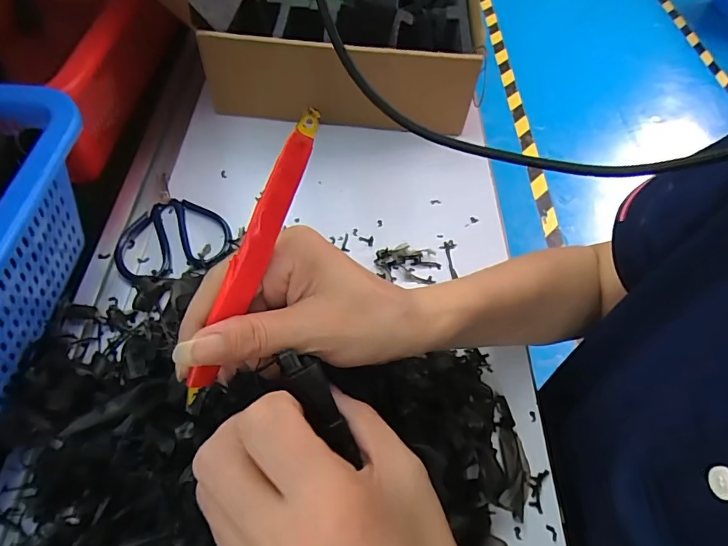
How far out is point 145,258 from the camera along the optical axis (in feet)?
1.210

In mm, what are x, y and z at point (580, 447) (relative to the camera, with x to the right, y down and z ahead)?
(129, 104, 276)

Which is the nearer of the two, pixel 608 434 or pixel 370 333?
pixel 370 333

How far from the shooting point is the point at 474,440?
0.880ft

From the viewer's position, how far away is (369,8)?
0.404 m

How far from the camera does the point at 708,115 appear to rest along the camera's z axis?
5.847 feet

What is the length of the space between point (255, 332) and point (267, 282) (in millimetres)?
24

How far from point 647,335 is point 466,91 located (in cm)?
28.7

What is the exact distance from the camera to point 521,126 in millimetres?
1677

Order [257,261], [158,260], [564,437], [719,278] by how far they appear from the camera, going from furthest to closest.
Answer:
[158,260], [564,437], [719,278], [257,261]

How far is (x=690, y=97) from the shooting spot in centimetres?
181.5

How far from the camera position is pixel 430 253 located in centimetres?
38.4

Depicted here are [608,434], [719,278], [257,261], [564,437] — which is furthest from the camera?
[564,437]

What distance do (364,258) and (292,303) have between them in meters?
0.182

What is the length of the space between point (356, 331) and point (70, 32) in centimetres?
69.8

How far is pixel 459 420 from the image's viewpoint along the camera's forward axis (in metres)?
0.274

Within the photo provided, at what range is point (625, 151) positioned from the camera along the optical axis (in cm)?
167.7

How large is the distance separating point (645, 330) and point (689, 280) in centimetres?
3.6

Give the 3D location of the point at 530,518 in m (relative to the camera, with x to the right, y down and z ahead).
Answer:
(0.101, 0.149, 0.280)

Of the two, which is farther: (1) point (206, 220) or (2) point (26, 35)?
(2) point (26, 35)

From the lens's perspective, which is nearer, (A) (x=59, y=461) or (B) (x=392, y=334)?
(B) (x=392, y=334)

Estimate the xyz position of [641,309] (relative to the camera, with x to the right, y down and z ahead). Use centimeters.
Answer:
(16.0, 2.1, 26.6)

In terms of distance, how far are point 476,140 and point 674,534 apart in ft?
1.236
